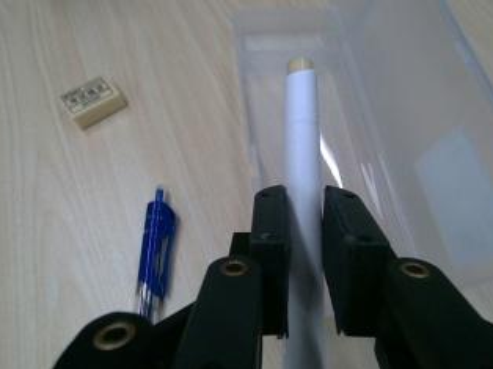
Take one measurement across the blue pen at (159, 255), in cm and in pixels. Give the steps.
Real span ≈ 1.4 cm
Edge pixels: (142, 253), (170, 257)
Apparent span = √((170 - 142)² + (257 - 253)²) = 28 px
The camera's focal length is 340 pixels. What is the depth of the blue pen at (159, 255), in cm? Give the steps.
Depth = focal length · real span / apparent span = 340 · 1.4 / 28 = 17.0 cm
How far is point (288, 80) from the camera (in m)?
0.102
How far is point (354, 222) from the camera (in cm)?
7.7
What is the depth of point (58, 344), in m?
0.161
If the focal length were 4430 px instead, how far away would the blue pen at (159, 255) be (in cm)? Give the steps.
Depth = focal length · real span / apparent span = 4430 · 1.4 / 28 = 221.5 cm
